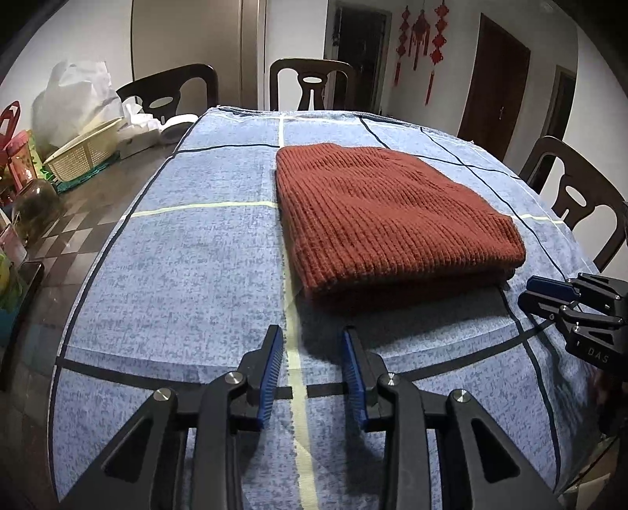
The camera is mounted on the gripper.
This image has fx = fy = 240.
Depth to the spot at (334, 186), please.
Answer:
17 centimeters.
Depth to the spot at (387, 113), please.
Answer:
290 centimeters.
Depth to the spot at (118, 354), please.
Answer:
11 centimeters.
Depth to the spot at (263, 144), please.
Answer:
32 centimeters.
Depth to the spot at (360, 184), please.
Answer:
18 centimeters.
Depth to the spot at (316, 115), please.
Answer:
44 centimeters.
